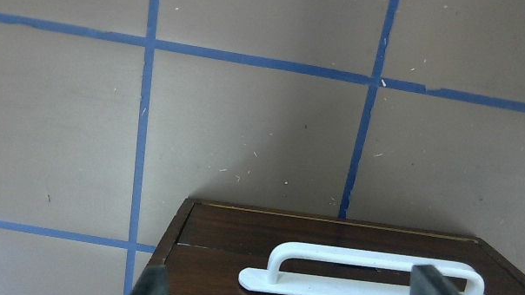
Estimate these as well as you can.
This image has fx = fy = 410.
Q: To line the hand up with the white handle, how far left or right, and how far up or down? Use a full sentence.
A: The alignment correction needed for the white handle in the gripper's frame is 0.6 cm left and 7.7 cm down.
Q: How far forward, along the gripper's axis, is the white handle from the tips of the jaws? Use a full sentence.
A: In the pointing direction, the distance still to close between the jaws and the white handle is 14.2 cm.
